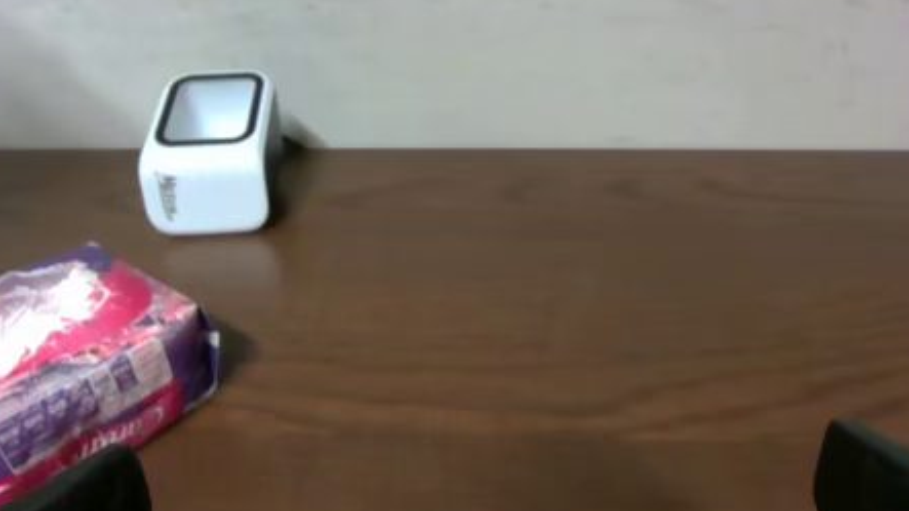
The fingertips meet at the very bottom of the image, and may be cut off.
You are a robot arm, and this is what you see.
The side-to-side move that centers the gripper on the snack is 17.5 cm left.
